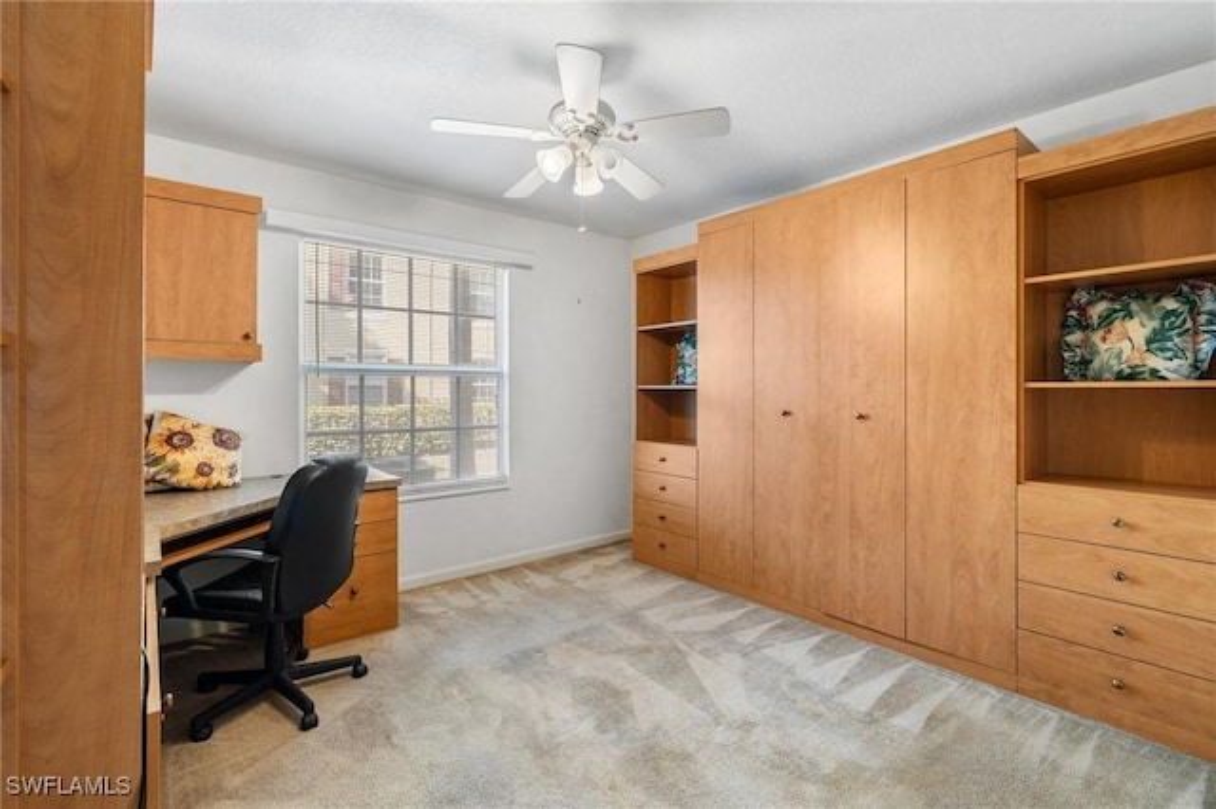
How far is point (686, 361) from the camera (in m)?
4.06
